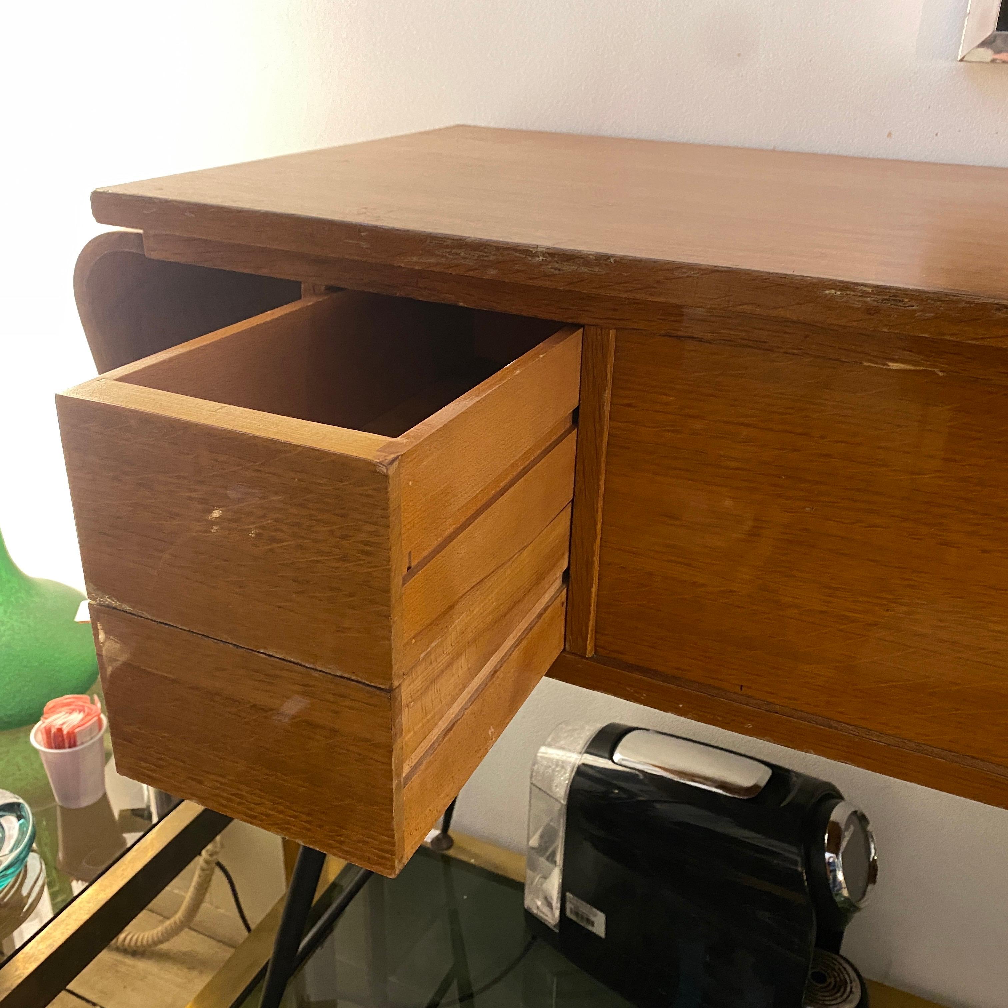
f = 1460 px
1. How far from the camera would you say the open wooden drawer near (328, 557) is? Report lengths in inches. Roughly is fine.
32 in
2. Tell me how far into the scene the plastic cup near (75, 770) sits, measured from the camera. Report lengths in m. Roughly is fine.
1.40 m
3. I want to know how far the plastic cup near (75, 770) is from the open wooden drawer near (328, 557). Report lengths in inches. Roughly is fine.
27 in
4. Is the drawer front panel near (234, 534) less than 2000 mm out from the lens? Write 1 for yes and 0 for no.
1
